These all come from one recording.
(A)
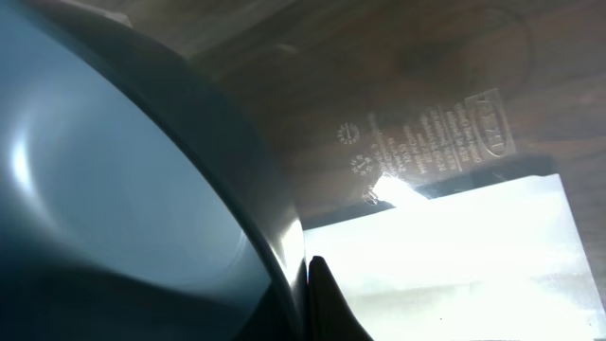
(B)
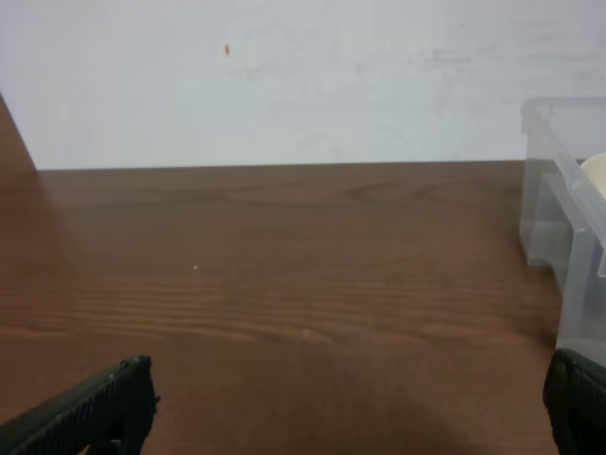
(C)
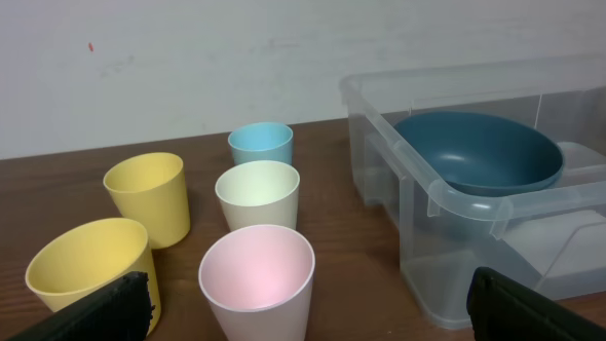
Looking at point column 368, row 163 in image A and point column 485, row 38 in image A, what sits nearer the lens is point column 485, row 38 in image A.
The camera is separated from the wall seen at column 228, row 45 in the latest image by 526 mm.
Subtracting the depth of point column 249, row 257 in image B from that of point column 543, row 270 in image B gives -68 mm.
